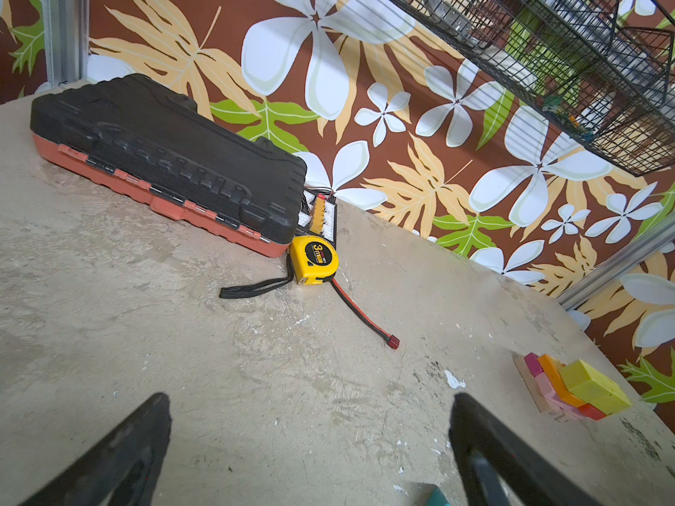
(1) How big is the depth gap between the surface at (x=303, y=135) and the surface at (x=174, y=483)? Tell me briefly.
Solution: Looks like 14.5 in.
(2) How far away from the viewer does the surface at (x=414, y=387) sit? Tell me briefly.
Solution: It's roughly 12.3 in from the lens.
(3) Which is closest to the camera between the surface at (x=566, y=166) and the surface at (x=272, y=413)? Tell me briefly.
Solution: The surface at (x=272, y=413) is in front.
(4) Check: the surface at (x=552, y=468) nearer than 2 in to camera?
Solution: nope
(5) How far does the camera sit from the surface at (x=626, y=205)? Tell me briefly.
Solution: Somewhere near 27.3 in.
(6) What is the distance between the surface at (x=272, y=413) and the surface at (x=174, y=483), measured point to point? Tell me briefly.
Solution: Just about 2.9 in.
